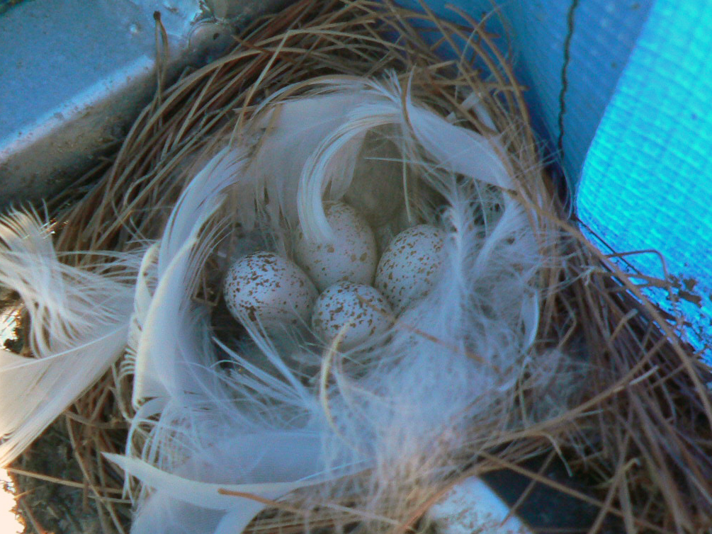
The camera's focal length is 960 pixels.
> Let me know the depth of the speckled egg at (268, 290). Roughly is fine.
The camera is 19 cm from the speckled egg at (268, 290).
